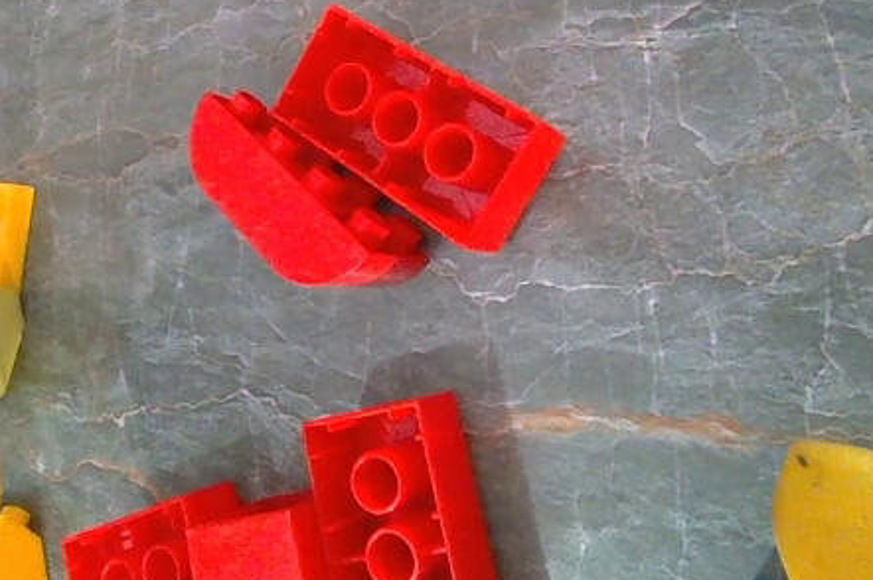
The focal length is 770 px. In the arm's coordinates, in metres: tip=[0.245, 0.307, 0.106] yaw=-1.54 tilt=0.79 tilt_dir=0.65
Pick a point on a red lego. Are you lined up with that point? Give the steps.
Red lego: at (445, 146)
Where the gripper would land, going straight down: (594, 407)
Gap right in the image ≈ -0.024 m
Gap up in the image ≈ 0.057 m
Image right, in the arm's axes = (cos(yaw), sin(yaw)) = (cos(-1.54), sin(-1.54)) = (0.031, -1.000)
Image up, in the arm's axes = (-sin(yaw), cos(yaw)) = (1.000, 0.031)
Move = gap right * image right + gap up * image up = -0.024 * (0.031, -1.000) + 0.057 * (1.000, 0.031) = (0.056, 0.026) m
New position = tip + move = (0.245, 0.307) + (0.056, 0.026) = (0.301, 0.333) m
Distance to move = sqrt(0.056^2 + 0.026^2) = 0.062 m
Lined up (within 0.02 m)? 0.062 >= 0.02, so no
